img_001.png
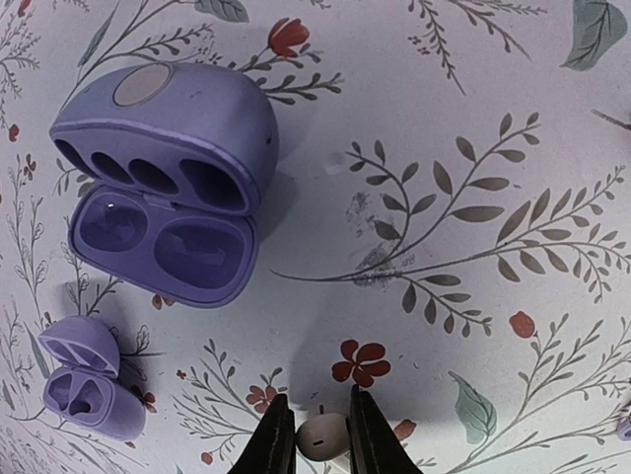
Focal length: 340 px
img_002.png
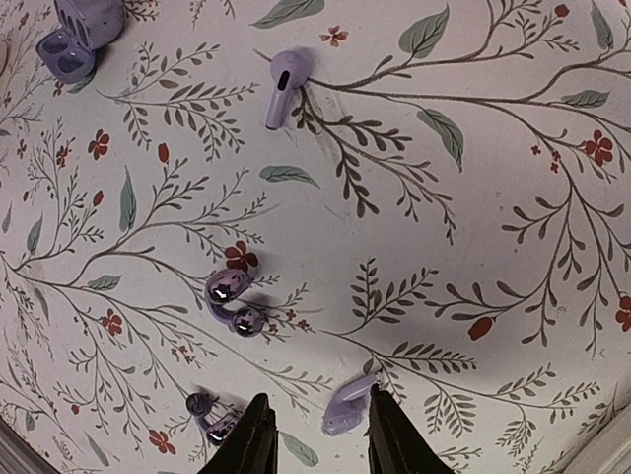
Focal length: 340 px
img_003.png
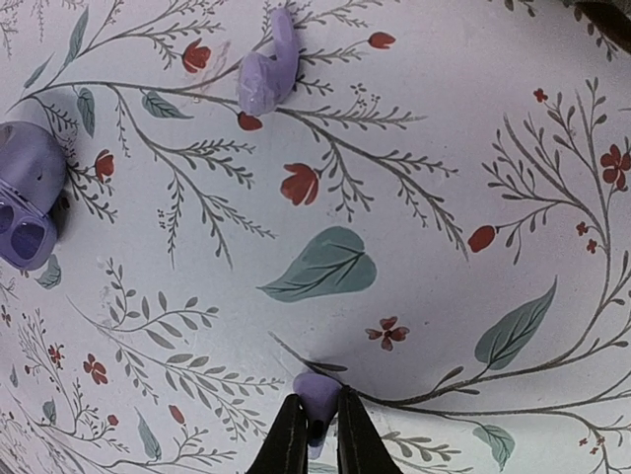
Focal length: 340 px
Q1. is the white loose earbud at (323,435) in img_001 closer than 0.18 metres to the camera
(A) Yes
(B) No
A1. A

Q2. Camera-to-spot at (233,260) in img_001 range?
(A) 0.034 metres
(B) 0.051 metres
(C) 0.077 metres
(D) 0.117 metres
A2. C

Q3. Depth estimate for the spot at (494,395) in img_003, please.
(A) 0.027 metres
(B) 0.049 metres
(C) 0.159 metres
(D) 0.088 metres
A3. D

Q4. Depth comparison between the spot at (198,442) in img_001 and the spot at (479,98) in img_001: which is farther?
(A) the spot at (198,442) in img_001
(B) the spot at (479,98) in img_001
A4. A

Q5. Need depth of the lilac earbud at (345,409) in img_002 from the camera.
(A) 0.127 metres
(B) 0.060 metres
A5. A

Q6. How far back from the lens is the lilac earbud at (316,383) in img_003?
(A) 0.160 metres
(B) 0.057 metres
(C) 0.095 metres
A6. C

